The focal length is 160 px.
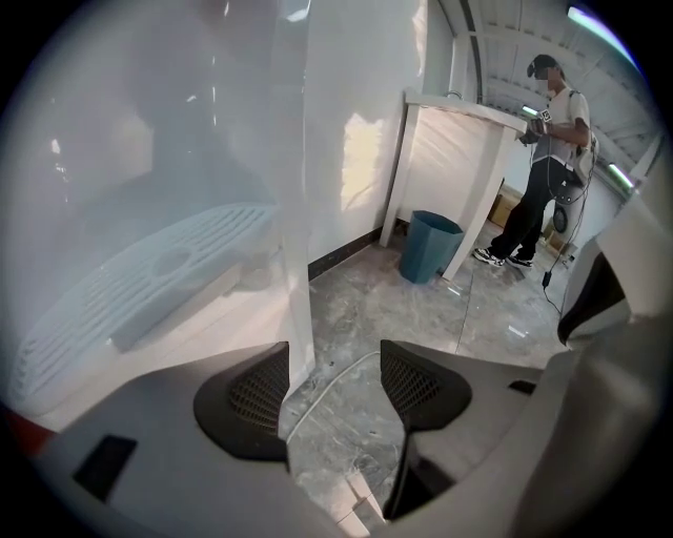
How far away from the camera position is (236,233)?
0.08 m

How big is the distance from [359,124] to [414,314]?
719 mm

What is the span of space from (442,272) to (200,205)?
0.95 m

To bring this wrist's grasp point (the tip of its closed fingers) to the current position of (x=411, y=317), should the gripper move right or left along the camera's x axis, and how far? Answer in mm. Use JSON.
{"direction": "right", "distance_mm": 287}

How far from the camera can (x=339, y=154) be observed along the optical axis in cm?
44.0

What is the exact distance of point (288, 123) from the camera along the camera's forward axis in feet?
0.25

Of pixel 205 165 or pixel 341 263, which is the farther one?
pixel 341 263

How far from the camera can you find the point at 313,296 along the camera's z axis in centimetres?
61.1

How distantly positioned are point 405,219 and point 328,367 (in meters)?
0.78

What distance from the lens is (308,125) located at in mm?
320

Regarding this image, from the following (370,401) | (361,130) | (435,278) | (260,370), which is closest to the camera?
(260,370)

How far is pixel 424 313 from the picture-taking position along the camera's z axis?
0.58 meters

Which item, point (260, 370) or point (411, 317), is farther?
point (411, 317)

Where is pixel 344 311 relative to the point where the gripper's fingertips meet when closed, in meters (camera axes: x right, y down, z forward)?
(0.026, 0.111, 0.461)

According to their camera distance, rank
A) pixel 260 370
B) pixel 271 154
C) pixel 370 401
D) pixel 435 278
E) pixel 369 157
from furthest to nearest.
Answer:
1. pixel 435 278
2. pixel 369 157
3. pixel 370 401
4. pixel 271 154
5. pixel 260 370

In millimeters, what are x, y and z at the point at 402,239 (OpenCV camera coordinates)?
(457, -190, 1024)

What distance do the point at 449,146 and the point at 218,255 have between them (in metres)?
0.85

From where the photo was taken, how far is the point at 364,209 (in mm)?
706

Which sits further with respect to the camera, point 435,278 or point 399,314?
point 435,278

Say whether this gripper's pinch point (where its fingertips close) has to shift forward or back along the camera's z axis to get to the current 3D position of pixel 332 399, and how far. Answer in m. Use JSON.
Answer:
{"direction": "forward", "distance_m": 0.236}

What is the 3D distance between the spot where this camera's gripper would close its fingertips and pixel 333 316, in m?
0.46

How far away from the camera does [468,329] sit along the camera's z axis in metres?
0.52

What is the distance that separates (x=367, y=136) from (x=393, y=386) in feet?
2.22

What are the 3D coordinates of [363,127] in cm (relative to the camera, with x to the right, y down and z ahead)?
(9.7, -48.0, 43.7)

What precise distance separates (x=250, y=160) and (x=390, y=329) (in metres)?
0.58

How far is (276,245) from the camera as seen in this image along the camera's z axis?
106 millimetres

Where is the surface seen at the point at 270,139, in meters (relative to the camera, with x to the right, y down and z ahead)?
(-0.038, -0.076, 0.076)
